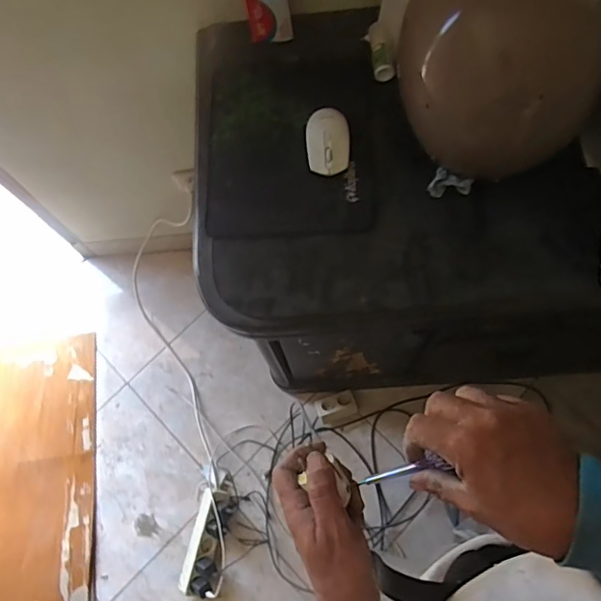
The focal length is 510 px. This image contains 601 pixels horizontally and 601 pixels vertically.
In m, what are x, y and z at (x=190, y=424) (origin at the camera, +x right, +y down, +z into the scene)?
(-0.305, 0.343, 1.428)

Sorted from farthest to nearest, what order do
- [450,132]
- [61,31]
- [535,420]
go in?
1. [61,31]
2. [450,132]
3. [535,420]

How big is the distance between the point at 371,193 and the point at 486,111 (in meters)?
0.171

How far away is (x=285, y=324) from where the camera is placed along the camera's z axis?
66.5 cm

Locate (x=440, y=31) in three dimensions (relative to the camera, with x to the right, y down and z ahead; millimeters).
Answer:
(158, -302, 577)

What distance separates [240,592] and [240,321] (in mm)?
970

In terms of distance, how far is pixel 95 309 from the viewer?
61.67 inches

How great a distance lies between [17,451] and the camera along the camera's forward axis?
1426mm

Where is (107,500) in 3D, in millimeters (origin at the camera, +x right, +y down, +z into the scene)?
(-521, 540, 1388)

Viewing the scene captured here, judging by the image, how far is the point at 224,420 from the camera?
143.9cm

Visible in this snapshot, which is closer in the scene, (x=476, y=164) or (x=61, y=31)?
(x=476, y=164)

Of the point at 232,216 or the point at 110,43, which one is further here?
the point at 110,43

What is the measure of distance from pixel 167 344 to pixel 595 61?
4.094 feet

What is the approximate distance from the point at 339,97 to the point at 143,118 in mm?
521

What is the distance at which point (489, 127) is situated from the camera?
2.026 ft

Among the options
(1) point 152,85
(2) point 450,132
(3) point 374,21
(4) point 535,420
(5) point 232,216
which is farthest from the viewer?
(1) point 152,85

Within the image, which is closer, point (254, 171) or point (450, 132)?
point (450, 132)

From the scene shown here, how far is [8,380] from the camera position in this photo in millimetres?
1466

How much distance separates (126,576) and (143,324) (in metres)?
0.671

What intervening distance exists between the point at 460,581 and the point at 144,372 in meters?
1.216

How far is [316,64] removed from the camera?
2.589 feet

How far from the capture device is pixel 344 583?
375mm

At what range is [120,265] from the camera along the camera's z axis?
1.612 meters
